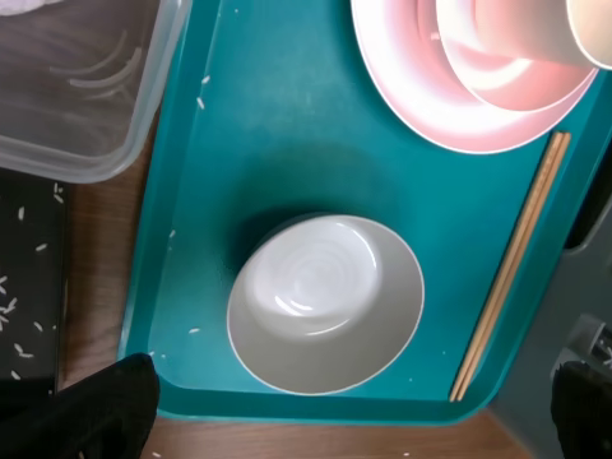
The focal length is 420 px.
How far away does the bowl sit from the point where this was shot? Answer in cm. Number only.
29.5

teleop here, will the bowl fit between the pads at 6 centimetres open? (Y/N)
N

